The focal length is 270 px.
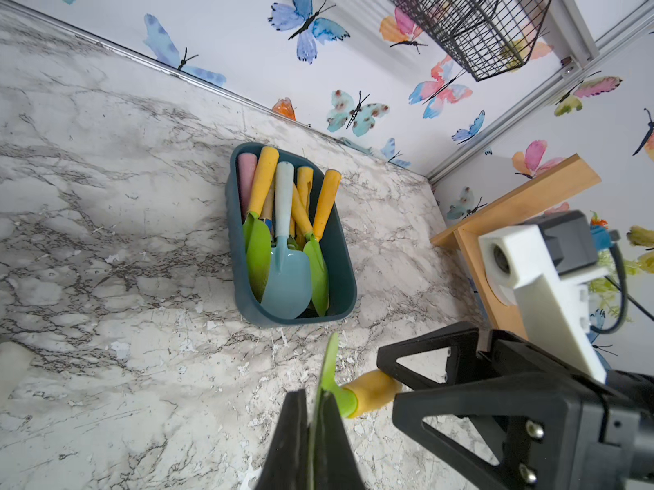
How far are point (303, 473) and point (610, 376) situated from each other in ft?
0.576

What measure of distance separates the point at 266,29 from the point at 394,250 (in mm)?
451

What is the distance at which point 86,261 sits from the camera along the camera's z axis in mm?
259

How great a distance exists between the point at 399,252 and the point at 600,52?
58.4 centimetres

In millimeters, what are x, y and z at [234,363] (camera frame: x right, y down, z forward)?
(-107, 129, 308)

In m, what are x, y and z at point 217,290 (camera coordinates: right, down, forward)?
(-0.137, 0.054, 0.332)

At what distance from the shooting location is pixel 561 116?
718mm

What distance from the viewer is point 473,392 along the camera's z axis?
0.144 metres

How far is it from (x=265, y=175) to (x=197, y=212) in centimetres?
10.2

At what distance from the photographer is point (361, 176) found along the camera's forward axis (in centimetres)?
66.0

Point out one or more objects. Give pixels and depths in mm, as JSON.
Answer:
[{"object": "storage box", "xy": [344, 279], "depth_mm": 401}]

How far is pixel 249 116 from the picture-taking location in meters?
0.507

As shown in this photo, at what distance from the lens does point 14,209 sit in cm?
24.1

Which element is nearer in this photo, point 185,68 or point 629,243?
point 185,68

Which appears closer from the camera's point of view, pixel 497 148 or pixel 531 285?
pixel 531 285

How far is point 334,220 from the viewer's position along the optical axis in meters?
0.432

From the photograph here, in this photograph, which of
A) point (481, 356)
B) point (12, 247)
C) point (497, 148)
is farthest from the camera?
point (497, 148)

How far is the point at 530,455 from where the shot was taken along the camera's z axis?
126mm
